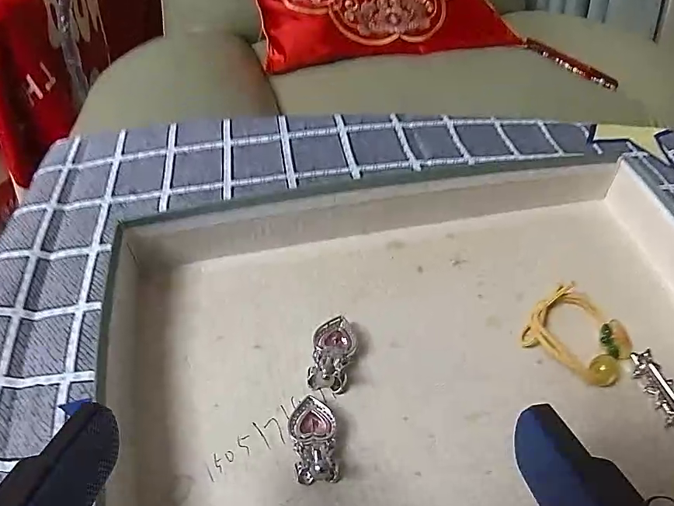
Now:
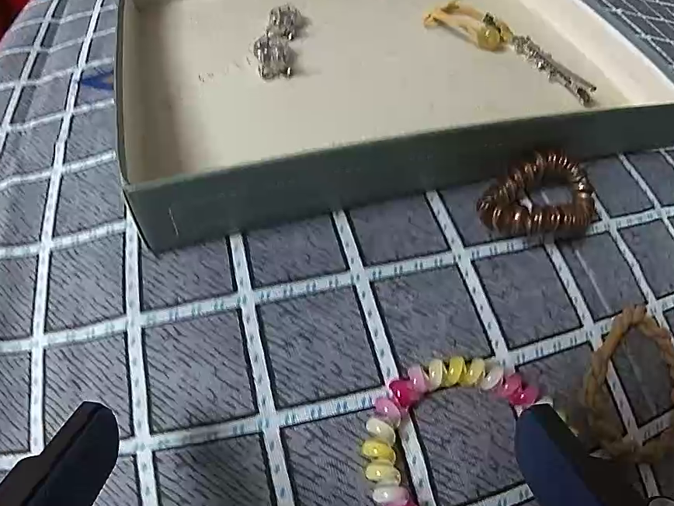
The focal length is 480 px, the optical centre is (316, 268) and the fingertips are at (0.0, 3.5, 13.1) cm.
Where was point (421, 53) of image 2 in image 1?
[513, 402]
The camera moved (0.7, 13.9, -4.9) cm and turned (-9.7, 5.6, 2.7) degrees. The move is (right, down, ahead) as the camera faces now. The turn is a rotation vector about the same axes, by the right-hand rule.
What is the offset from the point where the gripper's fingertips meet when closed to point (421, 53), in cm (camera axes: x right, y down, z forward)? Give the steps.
In image 1: (513, 402)
Lens distortion: too large to triangulate
Estimated depth ≈ 23.8 cm
Right of the camera ≈ 5.7 cm
Down from the camera ≈ -11.7 cm
Offset = (right, down, depth) − fingertips = (5.7, -11.7, 23.8) − (0.0, 3.5, 13.1) = (5.7, -15.2, 10.7) cm
Between the fingers? no
